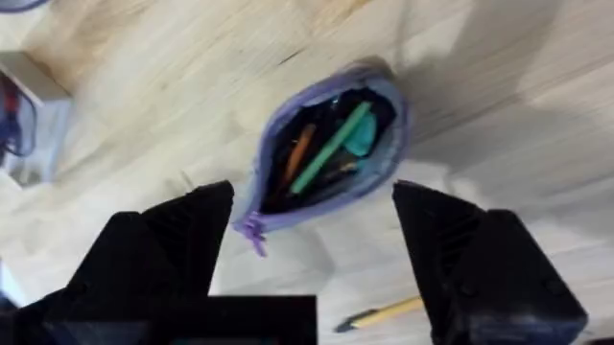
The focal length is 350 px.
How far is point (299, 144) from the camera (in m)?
0.33
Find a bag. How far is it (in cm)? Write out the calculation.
Location: (363, 82)
Edges: (250, 192), (405, 100)
Span in pixels = sqrt((405 - 250)^2 + (192 - 100)^2) = 180 px
Actual span: about 15.9 cm
Depth = focal length * actual span / span in pixels = 350 * 15.9 / 180 = 30.9 cm
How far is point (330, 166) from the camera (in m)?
0.35
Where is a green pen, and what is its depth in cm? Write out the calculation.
Location: (305, 177)
Edges: (292, 193), (368, 103)
Span in pixels = sqrt((368 - 292)^2 + (193 - 103)^2) = 118 px
Actual span: about 11.3 cm
Depth = focal length * actual span / span in pixels = 350 * 11.3 / 118 = 33.5 cm
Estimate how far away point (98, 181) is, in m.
0.54
